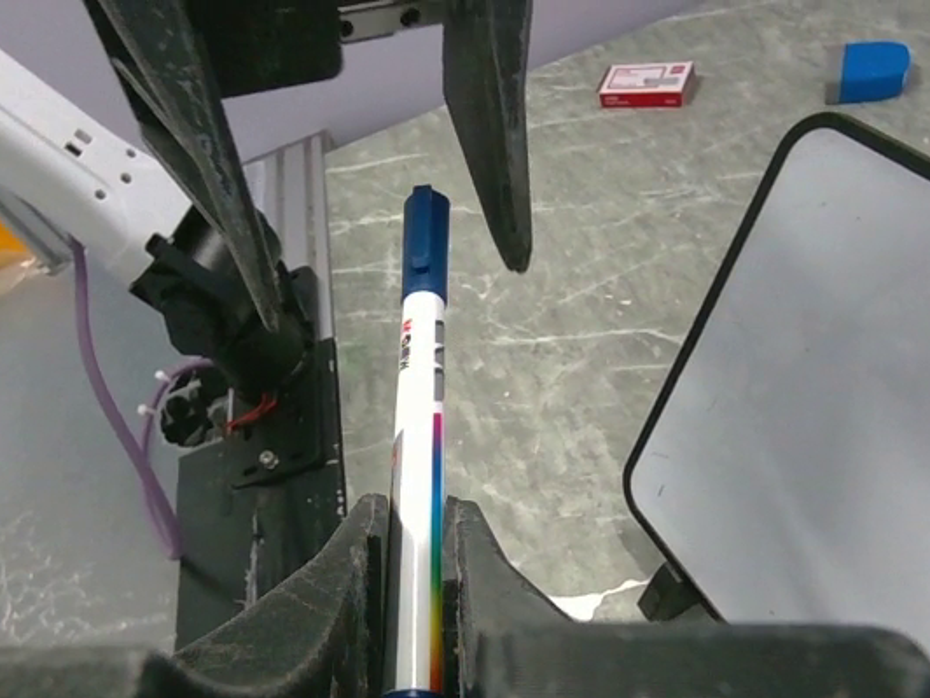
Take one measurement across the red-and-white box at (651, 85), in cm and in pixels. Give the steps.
True size: about 7.1 cm
Edge pixels: (600, 88), (687, 83)
Size in the image = sqrt((687 - 600)^2 + (88 - 83)^2) = 87 px
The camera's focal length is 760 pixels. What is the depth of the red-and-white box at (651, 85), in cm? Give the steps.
Depth = focal length * true size / size in the image = 760 * 7.1 / 87 = 62.0 cm
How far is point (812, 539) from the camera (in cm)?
30.0
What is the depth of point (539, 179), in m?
0.61
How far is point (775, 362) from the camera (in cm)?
30.7
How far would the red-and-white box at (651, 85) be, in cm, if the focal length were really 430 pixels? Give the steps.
Depth = focal length * true size / size in the image = 430 * 7.1 / 87 = 35.1 cm
